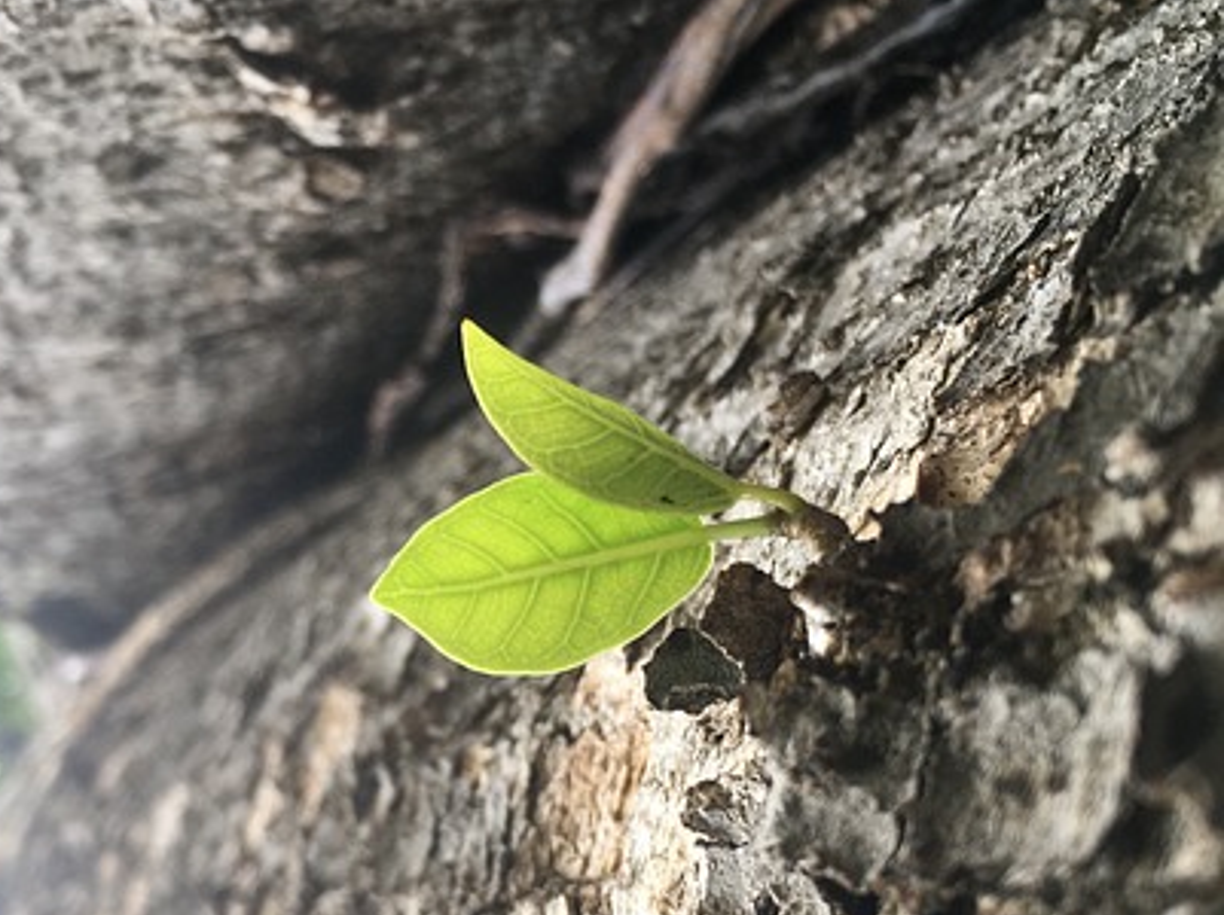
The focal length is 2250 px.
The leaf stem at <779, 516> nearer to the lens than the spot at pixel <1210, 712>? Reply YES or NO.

NO

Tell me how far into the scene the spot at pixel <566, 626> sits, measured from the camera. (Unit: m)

0.252

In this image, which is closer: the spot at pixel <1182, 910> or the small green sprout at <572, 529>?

spot at pixel <1182, 910>

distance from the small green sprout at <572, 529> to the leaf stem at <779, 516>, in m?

0.024

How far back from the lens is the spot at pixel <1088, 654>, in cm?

22.6

